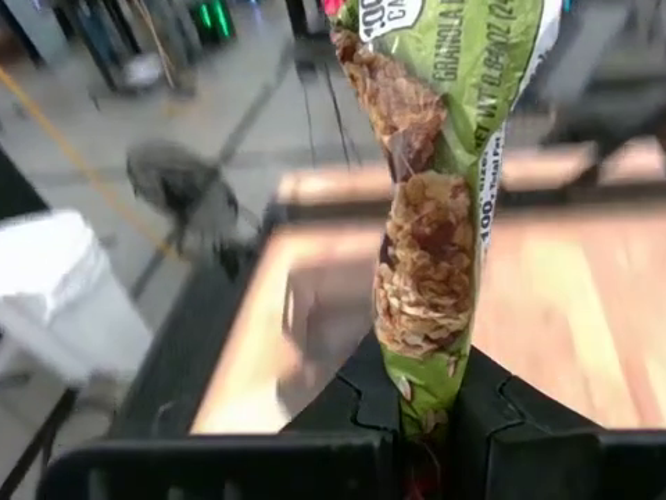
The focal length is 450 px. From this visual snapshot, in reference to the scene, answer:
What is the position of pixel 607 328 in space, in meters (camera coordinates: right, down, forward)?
(0.357, 0.102, 0.559)

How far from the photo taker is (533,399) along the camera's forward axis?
0.212 ft

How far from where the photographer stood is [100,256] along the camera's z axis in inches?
63.66

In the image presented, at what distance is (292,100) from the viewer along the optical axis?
3619 mm

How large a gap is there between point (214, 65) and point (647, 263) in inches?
190.27

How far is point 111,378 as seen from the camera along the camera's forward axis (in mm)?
1829

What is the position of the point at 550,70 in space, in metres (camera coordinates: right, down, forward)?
(0.493, -0.408, 0.989)

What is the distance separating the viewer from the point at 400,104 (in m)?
0.066

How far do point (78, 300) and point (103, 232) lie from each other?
137.4 centimetres

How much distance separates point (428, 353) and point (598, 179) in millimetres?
840

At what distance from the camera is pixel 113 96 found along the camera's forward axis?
4.674 metres

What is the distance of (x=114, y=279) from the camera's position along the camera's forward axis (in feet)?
5.597

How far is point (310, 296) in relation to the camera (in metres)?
0.686

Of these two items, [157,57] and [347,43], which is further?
[157,57]

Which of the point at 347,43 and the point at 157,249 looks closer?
the point at 347,43

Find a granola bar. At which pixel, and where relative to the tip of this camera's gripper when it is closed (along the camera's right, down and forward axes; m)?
[434, 209], offset (-0.002, -0.026, -0.043)

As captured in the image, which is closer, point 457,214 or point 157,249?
point 457,214
